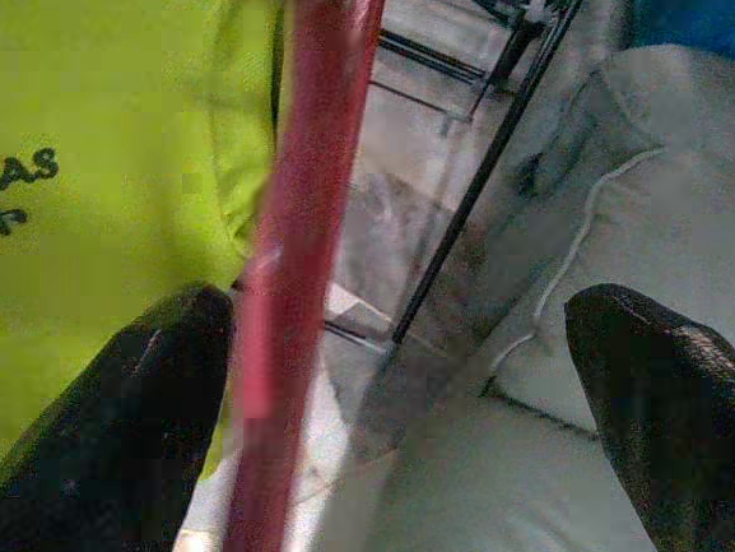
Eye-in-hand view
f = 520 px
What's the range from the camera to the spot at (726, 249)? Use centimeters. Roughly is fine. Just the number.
33
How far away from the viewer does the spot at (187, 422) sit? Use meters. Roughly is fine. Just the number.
0.08
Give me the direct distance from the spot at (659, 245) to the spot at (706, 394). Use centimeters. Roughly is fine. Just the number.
31
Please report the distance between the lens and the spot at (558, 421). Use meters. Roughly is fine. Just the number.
0.37
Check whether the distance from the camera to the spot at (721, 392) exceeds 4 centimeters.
Yep
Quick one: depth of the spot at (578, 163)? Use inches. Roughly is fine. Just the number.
21
